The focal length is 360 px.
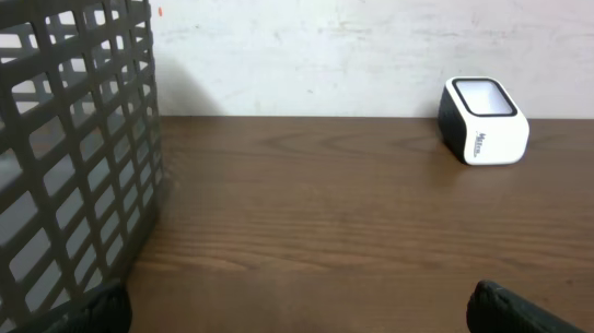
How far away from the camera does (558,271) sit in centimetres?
32.0

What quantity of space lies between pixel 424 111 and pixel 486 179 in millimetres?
199

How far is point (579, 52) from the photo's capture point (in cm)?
56.6

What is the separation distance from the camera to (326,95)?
1.970ft

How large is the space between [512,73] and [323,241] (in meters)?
0.46

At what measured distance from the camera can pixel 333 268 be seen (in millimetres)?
321

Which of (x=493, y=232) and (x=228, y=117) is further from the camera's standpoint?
(x=228, y=117)

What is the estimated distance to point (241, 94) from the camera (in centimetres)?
60.4

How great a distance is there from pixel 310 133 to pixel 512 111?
280 millimetres

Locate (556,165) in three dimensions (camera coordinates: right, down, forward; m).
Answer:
(0.356, -0.001, 0.483)

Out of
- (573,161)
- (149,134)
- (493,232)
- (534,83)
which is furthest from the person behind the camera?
(534,83)

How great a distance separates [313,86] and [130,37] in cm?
36.0

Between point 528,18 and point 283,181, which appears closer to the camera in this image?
point 283,181

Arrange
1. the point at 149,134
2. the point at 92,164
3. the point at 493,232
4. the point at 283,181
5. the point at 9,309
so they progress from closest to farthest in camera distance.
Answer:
the point at 9,309
the point at 92,164
the point at 149,134
the point at 493,232
the point at 283,181

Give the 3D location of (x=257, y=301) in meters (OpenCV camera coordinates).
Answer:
(-0.032, 0.111, 0.288)

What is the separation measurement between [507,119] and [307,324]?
36.6 centimetres

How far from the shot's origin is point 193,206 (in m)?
0.40

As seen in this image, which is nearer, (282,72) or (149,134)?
(149,134)

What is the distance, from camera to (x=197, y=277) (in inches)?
12.16

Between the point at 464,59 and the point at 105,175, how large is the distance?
1.778 feet

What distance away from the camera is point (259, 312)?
28.0 centimetres

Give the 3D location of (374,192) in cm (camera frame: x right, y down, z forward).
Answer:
(9.2, 3.1, 42.4)

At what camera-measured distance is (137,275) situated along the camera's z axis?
1.017 feet
